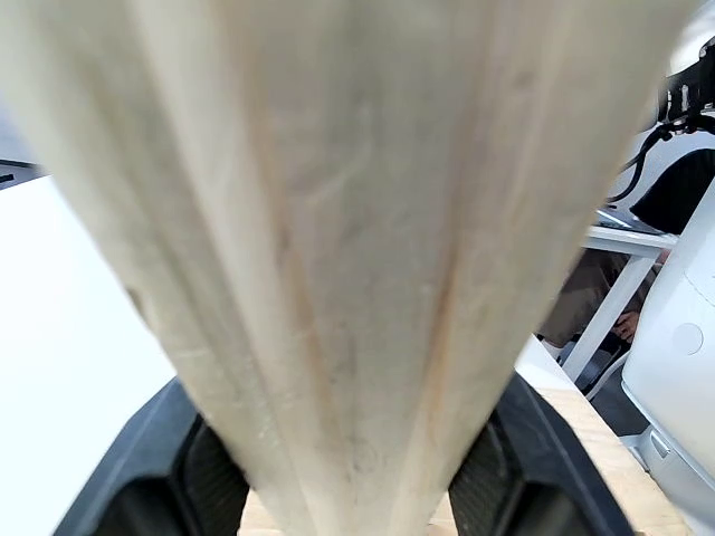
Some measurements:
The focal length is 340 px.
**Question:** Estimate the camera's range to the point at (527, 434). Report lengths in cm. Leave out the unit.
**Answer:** 6.2

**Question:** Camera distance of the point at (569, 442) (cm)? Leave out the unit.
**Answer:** 6.3

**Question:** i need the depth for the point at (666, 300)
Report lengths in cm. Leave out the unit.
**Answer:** 31.6

